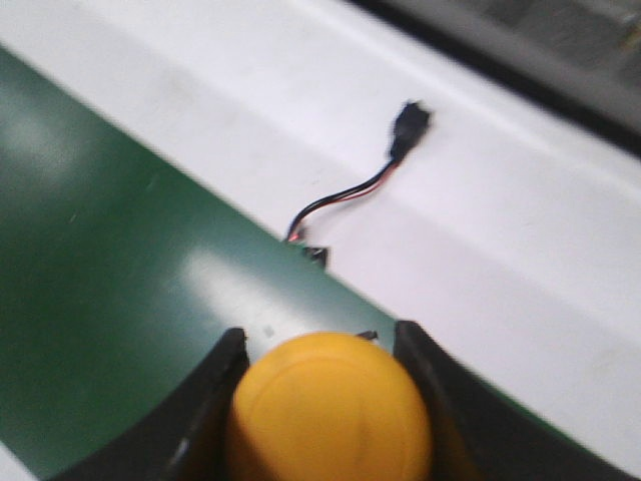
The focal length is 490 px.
Q1. If you stretched a string from the surface at <606, 202> straight to the surface at <37, 132>, how long would it be? No need to be exact.
A1. 34 centimeters

Q2. Which one is closer up, the surface at <556, 191> or the surface at <414, 388>?
A2. The surface at <414, 388>

Q3. depth of the surface at <606, 202>
No need to be exact.
A3. 30 centimeters

Q4. Let me know how far beyond the surface at <465, 406> the surface at <148, 361> sits along the viewing direction. No need to be exact.
A4. 15 centimeters

Q5. The surface at <37, 132> is how far from the camera? No need to be exact.
A5. 28 centimeters

Q6. What is the true 3D distance from the surface at <148, 361> to the surface at <556, 191>? No need to be exact.
A6. 26 centimeters

Q7. Distance of the surface at <168, 416> relative to the surface at <414, 388>? No need to be exact.
A7. 4 centimeters

Q8. What's the distance to the surface at <168, 416> from the camera position? No need to be exact.
A8. 8 centimeters

